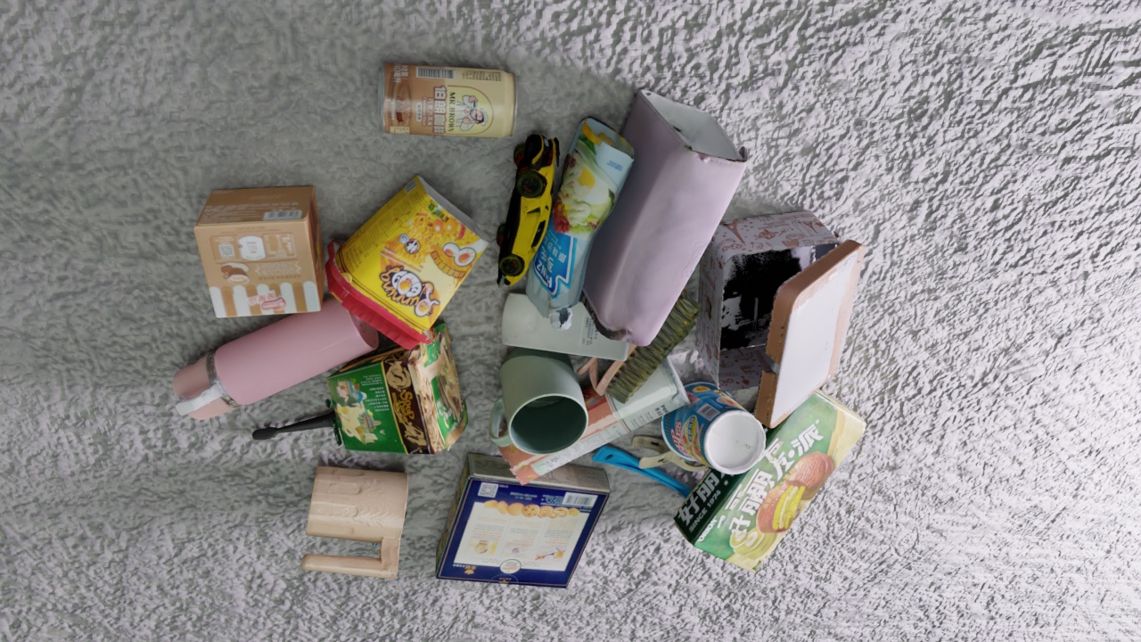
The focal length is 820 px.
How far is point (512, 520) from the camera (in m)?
1.004
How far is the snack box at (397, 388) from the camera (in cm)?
83.8
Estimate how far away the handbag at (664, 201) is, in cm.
75.8
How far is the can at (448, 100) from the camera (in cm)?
70.7
